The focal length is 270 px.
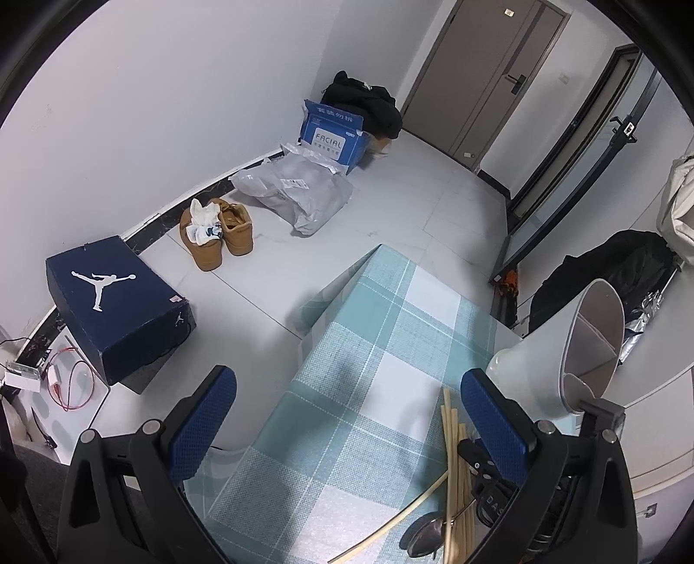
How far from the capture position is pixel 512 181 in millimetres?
1911

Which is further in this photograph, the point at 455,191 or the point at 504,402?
the point at 455,191

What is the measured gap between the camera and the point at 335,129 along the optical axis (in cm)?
103.3

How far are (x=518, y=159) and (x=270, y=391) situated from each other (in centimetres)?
248.1

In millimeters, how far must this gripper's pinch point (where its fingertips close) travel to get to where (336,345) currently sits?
122

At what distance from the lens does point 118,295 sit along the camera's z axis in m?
0.411

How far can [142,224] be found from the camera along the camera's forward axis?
0.621 meters

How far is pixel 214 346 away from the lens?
0.609 metres

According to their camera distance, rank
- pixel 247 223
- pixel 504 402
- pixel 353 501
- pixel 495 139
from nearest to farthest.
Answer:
pixel 504 402, pixel 353 501, pixel 247 223, pixel 495 139

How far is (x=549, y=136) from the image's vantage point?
4.691 ft

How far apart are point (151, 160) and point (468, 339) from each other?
83.8 centimetres

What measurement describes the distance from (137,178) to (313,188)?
58.0cm

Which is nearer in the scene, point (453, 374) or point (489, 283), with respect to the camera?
point (453, 374)

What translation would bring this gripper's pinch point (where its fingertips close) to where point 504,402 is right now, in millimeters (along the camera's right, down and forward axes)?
(56, 3, -54)

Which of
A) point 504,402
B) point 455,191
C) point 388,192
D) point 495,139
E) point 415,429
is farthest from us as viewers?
point 495,139

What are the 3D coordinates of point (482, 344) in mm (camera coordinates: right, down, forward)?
(179, 63, 313)

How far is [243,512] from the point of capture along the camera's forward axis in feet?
0.474

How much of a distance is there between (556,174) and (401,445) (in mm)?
1977

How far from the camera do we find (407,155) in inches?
66.71

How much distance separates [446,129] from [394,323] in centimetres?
238.5

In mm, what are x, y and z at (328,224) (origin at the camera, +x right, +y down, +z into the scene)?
(-68, -269, 986)

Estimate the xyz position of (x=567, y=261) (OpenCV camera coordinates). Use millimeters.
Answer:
(669, -105, 596)

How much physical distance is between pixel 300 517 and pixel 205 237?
67.8cm

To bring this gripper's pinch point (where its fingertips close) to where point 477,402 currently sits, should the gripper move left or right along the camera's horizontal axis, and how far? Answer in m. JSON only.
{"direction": "right", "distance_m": 0.051}

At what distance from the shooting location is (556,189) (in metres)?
1.051

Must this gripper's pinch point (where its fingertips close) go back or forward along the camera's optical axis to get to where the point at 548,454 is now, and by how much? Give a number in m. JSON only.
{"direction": "back", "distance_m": 0.083}

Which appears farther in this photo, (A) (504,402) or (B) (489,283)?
(B) (489,283)
